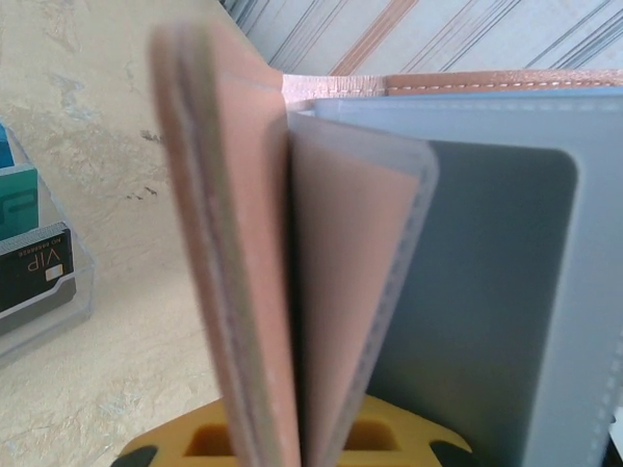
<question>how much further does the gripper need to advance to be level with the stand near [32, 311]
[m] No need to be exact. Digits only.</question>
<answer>0.13</answer>
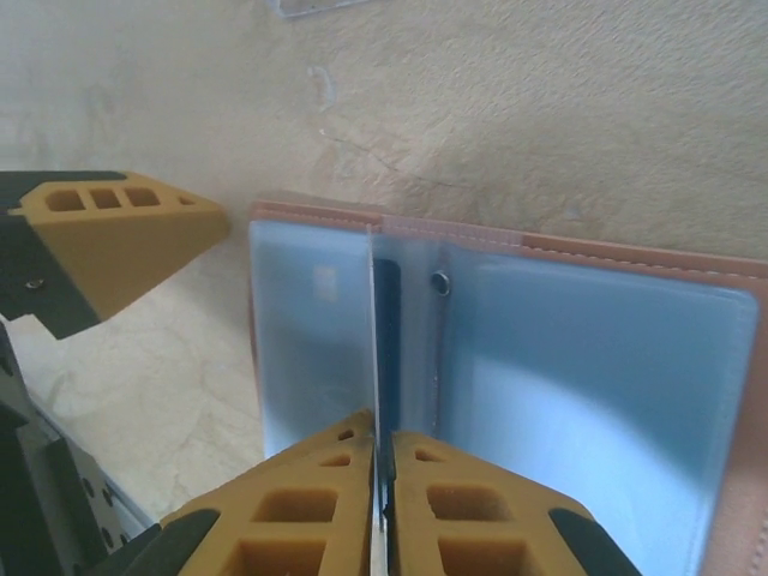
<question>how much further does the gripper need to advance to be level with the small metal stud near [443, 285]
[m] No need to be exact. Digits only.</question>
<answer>0.05</answer>
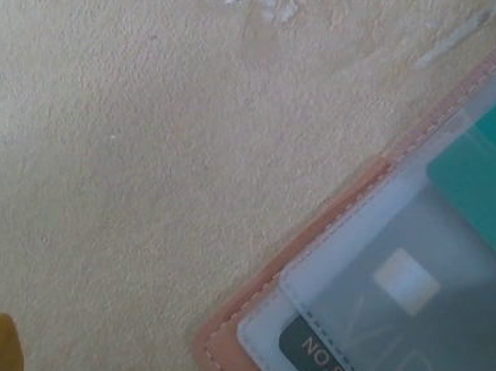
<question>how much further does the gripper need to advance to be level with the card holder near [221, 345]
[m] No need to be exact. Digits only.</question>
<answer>0.01</answer>
